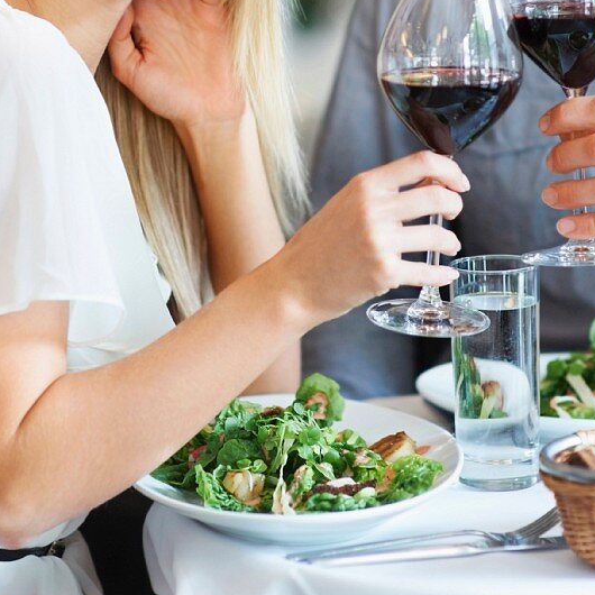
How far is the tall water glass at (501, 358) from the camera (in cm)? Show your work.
Edge pixels: (495, 254), (495, 491)
Actual span: about 13.9 cm
Span in the image = 491 - 254 = 237 px
Focal length: about 3070 px
Distance = focal length * actual span / span in the image = 3070 * 13.9 / 237 = 180.1 cm
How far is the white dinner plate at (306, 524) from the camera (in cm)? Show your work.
Edge pixels: (137, 487), (459, 454)
Actual span: about 18.2 cm
Span in the image = sqrt((459 - 137)^2 + (487 - 454)^2) = 324 px
Distance = focal length * actual span / span in the image = 3070 * 18.2 / 324 = 172.5 cm
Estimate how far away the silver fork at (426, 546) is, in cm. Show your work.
Edge pixels: (289, 555), (560, 530)
Actual span: about 15.2 cm
Span in the image = sqrt((560 - 289)^2 + (555 - 530)^2) = 272 px
Distance = focal length * actual span / span in the image = 3070 * 15.2 / 272 = 171.6 cm
